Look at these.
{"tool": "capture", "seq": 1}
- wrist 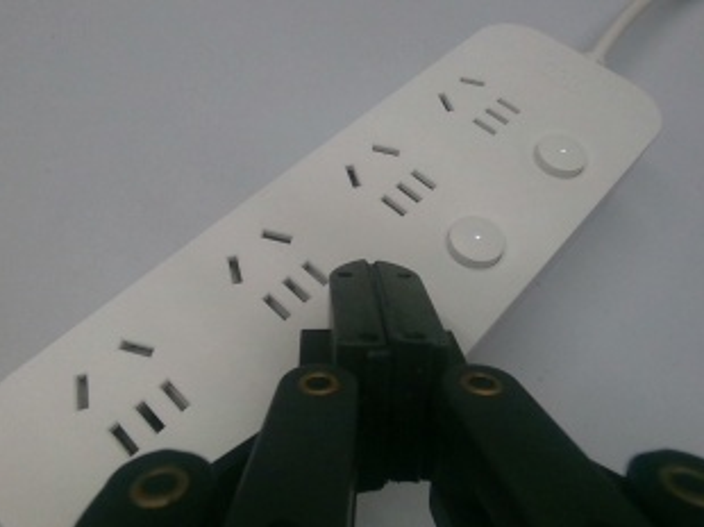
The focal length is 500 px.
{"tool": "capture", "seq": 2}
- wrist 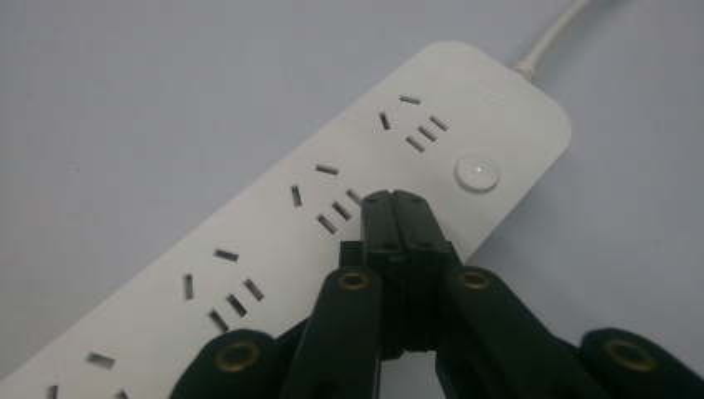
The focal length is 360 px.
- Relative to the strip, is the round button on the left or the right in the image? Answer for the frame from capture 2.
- right
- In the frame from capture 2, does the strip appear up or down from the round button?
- down
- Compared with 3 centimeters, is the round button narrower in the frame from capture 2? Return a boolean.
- true
